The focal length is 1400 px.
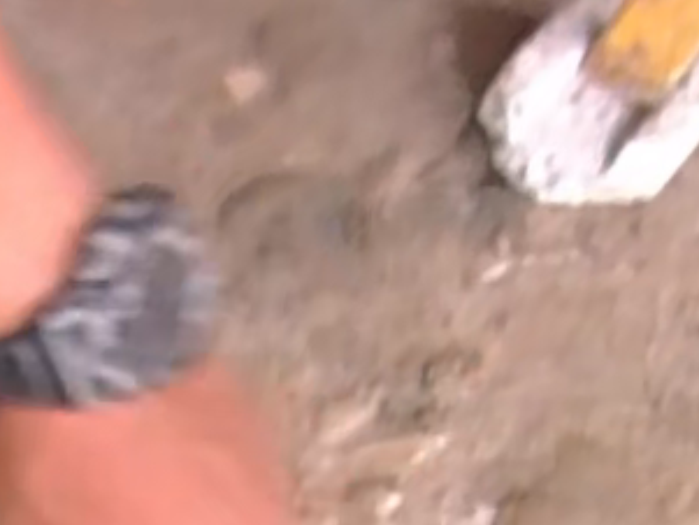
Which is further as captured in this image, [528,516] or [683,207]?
[683,207]

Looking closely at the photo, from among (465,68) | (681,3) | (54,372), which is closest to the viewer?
(54,372)

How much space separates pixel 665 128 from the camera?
29.34 inches

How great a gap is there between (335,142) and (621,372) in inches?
8.40

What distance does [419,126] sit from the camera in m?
0.813

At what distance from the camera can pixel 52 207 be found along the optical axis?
0.363m

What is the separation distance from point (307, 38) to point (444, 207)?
166 millimetres

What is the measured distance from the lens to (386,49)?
0.860 m

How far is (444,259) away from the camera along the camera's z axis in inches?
29.44

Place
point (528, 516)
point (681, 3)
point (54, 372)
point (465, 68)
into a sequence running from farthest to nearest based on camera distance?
point (465, 68), point (681, 3), point (528, 516), point (54, 372)

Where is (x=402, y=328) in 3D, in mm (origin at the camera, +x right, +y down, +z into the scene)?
(27, 34, 715)

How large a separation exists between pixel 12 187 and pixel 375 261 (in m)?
0.401

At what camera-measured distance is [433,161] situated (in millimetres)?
789

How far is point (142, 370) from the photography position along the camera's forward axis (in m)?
0.360

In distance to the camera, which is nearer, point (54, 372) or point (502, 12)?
point (54, 372)

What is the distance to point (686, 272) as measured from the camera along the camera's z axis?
0.753 metres

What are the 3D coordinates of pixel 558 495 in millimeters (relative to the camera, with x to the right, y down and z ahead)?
(100, 111, 665)

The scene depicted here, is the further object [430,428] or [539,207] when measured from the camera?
[539,207]

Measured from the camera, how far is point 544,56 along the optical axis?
767 millimetres

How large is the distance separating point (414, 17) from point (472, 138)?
4.79 inches

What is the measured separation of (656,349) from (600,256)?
0.202 feet

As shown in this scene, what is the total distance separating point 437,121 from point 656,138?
132 mm

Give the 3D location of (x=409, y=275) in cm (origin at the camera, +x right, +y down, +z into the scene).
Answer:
(3.2, 0.7, 73.9)
